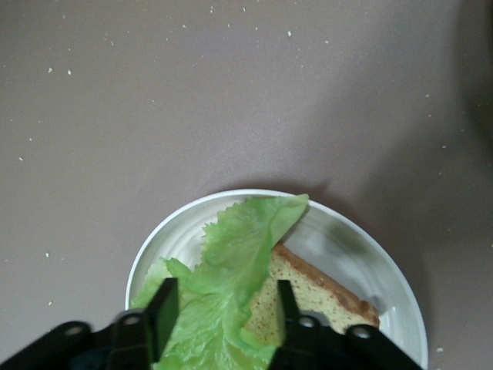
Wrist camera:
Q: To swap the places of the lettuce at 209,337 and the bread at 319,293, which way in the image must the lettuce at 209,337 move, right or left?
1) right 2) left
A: 1
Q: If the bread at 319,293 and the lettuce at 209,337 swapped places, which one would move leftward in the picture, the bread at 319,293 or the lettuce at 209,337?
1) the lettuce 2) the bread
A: 2
